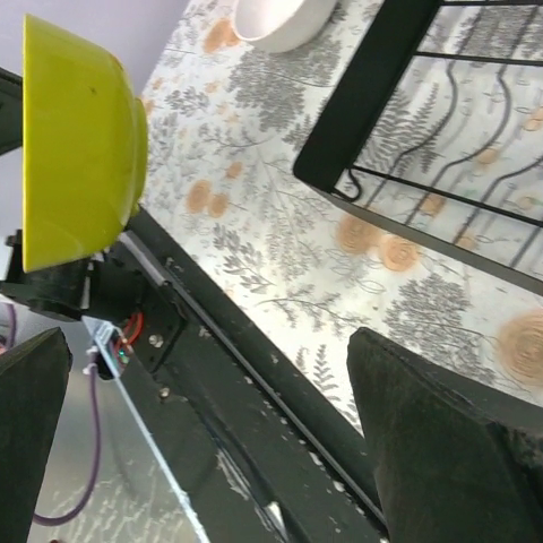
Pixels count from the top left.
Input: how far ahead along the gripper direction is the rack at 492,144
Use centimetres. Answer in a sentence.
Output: Depth-wise, along the approach, the rack at 492,144 lies in front of the fingers by 18.7 cm.
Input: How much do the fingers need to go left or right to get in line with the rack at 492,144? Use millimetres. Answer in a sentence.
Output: The sideways correction needed to align the end effector with the rack at 492,144 is 185 mm to the right.
